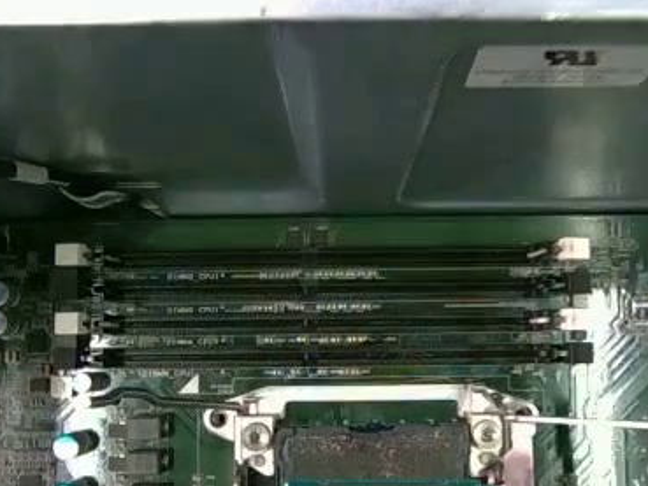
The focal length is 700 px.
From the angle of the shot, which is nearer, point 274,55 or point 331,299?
point 274,55

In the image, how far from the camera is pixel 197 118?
0.459 ft

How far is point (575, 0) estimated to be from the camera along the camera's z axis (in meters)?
0.073

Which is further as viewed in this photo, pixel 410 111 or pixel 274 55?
pixel 410 111

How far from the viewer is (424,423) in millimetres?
209

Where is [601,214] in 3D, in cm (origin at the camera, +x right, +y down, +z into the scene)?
(8.8, -0.9, 22.1)

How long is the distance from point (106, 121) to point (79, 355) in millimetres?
85

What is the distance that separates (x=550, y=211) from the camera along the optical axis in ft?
0.720

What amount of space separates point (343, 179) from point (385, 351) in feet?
0.194

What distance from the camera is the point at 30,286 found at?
22.1 centimetres

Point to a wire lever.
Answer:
(626, 425)

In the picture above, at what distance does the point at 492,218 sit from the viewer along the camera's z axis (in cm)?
21.9

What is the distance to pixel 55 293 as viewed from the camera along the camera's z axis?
20.4 centimetres

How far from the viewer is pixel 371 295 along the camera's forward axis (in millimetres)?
216

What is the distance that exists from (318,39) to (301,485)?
4.17 inches

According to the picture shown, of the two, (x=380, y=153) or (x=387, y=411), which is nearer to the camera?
(x=380, y=153)

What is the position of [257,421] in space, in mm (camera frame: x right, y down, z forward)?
(-20, 54, 208)
